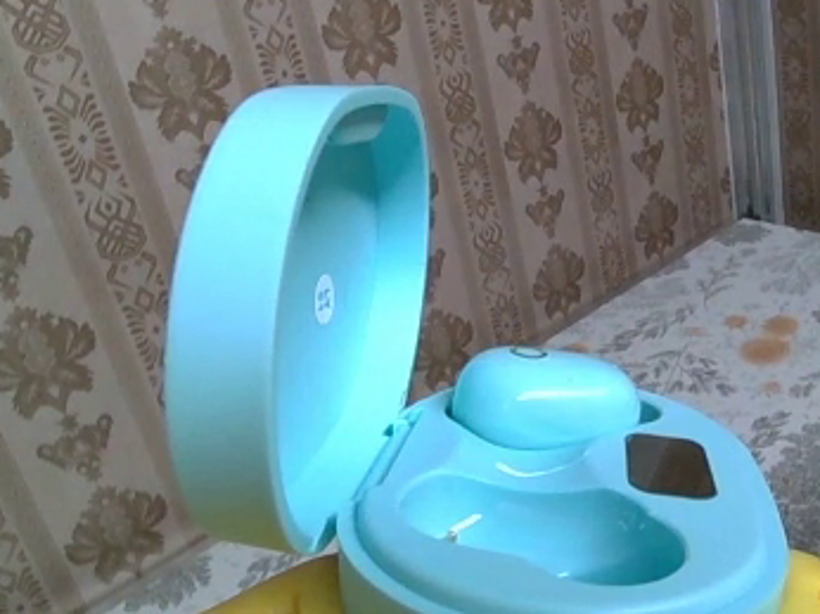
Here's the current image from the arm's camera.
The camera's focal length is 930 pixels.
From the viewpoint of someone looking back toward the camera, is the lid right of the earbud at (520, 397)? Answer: yes
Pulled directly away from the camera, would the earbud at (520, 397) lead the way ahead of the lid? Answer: yes
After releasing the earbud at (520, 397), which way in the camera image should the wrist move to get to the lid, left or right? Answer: left
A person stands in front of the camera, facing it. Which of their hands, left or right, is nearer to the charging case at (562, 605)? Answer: left
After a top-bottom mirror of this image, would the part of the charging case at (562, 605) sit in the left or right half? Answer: right
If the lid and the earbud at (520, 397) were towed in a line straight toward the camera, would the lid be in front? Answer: yes
